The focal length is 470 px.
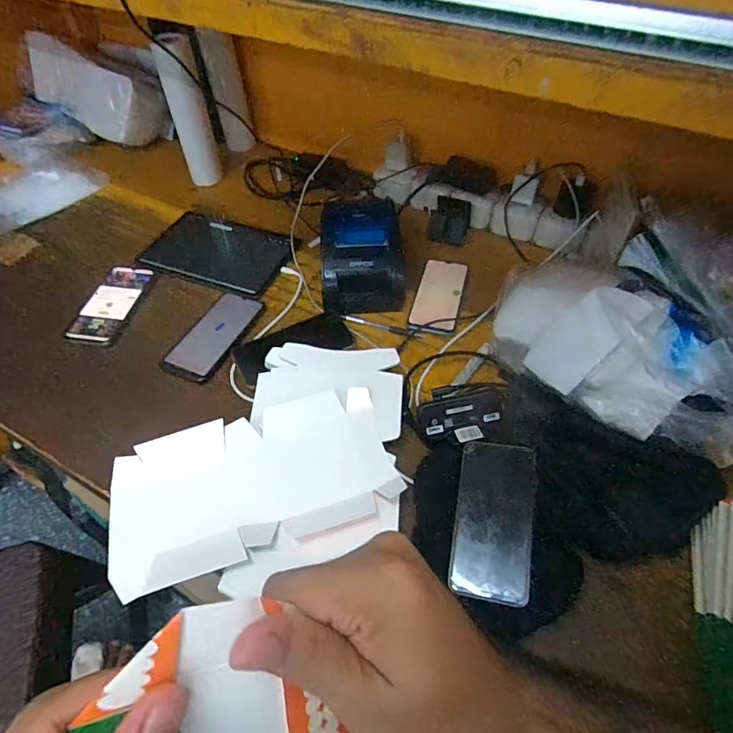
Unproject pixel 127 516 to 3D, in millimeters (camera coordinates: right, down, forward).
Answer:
(-262, 164, 512)

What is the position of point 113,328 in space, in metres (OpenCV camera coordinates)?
(-0.380, -0.057, 0.702)

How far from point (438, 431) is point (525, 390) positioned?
11.4 cm

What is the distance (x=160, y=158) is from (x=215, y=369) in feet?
2.062

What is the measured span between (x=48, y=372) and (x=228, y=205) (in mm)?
465

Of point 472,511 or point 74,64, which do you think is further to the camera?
point 74,64

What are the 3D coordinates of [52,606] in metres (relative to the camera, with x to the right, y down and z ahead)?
(-0.525, 0.401, 0.781)

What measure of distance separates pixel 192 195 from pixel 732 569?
3.307 ft

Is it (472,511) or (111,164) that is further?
(111,164)

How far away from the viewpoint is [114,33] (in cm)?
95.9

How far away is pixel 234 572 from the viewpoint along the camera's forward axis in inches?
18.73

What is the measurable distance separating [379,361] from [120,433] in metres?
0.344

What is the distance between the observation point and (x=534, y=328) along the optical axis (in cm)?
55.1

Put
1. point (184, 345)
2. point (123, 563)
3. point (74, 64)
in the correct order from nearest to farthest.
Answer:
point (123, 563) < point (184, 345) < point (74, 64)

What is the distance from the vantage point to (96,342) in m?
0.683

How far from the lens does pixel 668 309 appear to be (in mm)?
498

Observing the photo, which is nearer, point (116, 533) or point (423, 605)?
point (423, 605)

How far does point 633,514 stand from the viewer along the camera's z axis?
1.625ft

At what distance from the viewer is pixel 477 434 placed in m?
0.554

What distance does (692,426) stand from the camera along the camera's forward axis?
447mm

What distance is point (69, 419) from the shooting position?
0.600 meters

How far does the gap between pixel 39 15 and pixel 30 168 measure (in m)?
0.303

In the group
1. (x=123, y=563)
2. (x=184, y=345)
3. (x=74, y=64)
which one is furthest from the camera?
(x=74, y=64)
